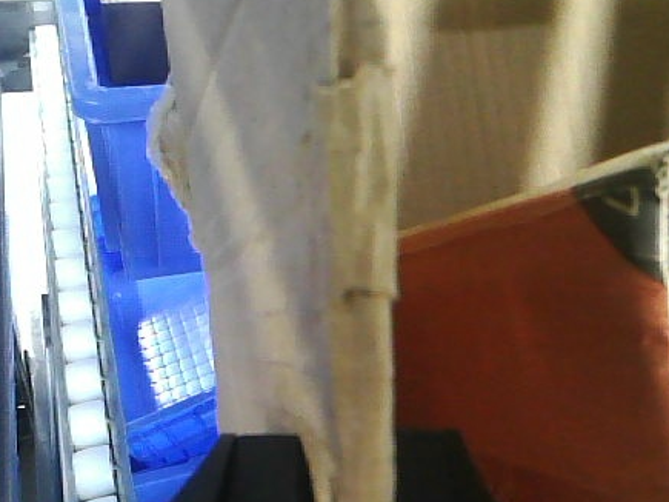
Depth check: which is nearer the camera, pixel <657, 467> or pixel <314, 276>?
Answer: pixel <314, 276>
Depth check: which is nearer the camera, pixel <317, 385> or pixel <614, 462>?
Answer: pixel <317, 385>
Depth check: which is nearer the camera, pixel <99, 425> or pixel <340, 88>?
Answer: pixel <340, 88>
Give the depth of pixel <619, 220> relative to the camera.
Answer: around 120 millimetres
Give me the direct distance from pixel <99, 425> to pixel <314, 276>.
Answer: around 447 millimetres
